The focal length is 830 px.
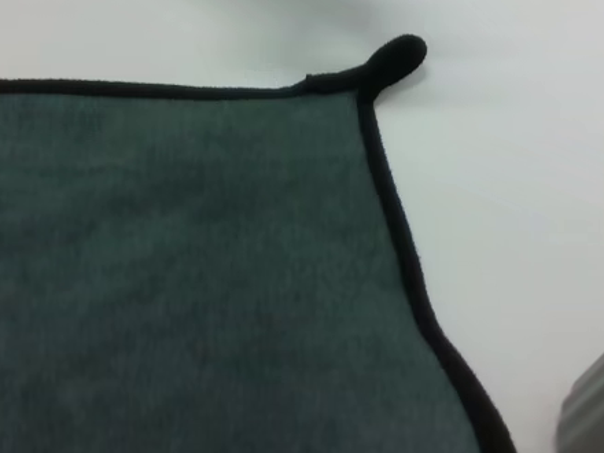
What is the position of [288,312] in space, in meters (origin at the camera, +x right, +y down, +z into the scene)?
(-0.004, 0.029, 0.277)

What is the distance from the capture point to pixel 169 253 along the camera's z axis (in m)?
0.279

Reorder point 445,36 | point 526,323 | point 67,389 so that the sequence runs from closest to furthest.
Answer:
point 67,389
point 526,323
point 445,36

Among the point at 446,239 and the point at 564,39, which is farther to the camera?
the point at 564,39

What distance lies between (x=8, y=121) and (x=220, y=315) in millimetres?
105

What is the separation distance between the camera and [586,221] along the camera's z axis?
344 millimetres

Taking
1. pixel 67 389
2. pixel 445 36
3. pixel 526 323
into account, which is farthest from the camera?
pixel 445 36

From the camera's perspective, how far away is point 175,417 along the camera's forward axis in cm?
24.9

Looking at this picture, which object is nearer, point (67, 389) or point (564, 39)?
point (67, 389)

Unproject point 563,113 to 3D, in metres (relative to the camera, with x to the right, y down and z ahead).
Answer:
(0.120, -0.052, 0.382)

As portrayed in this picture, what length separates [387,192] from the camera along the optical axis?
12.67 inches

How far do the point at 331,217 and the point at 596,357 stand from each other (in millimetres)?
107

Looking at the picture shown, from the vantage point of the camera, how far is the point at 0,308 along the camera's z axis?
25.5 cm

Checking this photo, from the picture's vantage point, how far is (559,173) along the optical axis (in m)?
0.358

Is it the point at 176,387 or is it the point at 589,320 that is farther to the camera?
the point at 589,320

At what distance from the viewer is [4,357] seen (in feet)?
0.808

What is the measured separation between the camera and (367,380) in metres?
0.270

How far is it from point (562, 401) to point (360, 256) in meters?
0.084

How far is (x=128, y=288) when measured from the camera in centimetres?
26.8

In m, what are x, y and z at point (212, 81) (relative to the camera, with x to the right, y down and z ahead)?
(-0.037, -0.059, 0.337)

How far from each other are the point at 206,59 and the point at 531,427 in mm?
189

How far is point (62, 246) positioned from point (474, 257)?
0.151m

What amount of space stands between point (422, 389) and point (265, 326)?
5.5 cm
